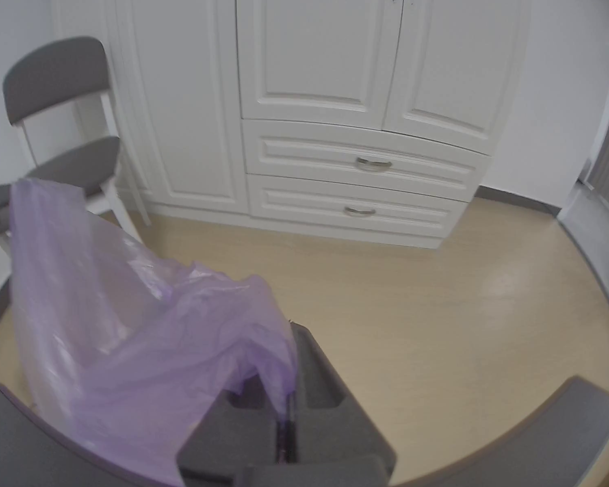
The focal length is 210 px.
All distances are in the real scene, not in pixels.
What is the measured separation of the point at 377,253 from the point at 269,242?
1.399ft

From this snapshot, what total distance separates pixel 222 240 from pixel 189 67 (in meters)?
0.614

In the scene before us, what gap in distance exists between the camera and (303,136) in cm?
54.8

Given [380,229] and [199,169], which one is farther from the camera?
[380,229]

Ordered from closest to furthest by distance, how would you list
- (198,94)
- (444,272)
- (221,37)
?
(221,37)
(198,94)
(444,272)

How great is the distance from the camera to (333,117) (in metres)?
0.505

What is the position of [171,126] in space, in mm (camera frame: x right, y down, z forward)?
(-427, -372, 532)

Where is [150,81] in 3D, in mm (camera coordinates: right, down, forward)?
(-460, -481, 417)

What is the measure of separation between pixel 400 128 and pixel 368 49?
22.5 centimetres

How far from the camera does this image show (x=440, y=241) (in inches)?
31.86

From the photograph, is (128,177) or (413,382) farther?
(128,177)

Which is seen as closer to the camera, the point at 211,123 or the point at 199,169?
the point at 211,123

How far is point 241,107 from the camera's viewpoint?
0.491 metres

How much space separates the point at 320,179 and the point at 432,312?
580 mm

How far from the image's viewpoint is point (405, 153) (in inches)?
21.95

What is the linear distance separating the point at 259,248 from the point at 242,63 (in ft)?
2.007

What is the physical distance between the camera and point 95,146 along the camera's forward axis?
39.8cm

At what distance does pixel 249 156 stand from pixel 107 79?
0.552m

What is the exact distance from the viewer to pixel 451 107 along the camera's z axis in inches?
17.43

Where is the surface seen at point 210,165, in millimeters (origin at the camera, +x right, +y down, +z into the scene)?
(-318, -261, 637)

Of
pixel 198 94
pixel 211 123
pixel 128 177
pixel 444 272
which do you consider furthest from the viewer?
pixel 444 272

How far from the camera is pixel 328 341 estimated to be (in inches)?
22.65

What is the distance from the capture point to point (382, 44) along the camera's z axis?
35.6 centimetres
